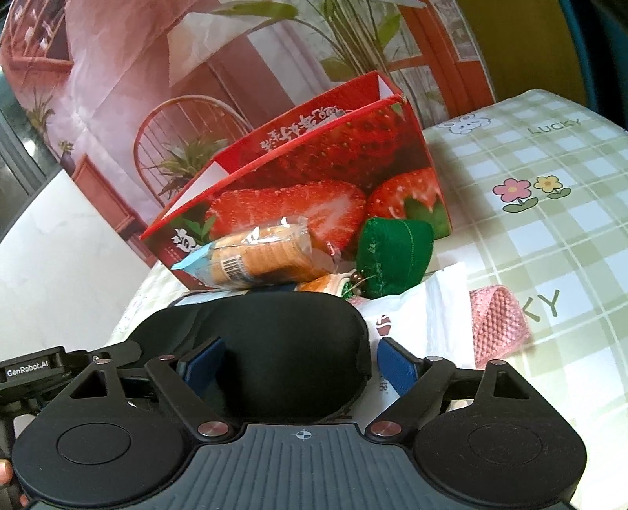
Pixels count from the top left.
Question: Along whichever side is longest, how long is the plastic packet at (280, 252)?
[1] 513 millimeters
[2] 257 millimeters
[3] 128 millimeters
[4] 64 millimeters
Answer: [3] 128 millimeters

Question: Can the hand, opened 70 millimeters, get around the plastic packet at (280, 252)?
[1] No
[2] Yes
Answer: [2] Yes

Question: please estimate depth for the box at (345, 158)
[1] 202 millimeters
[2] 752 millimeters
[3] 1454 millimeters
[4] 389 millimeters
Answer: [1] 202 millimeters

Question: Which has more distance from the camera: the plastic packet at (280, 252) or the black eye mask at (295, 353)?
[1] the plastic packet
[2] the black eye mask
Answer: [1] the plastic packet

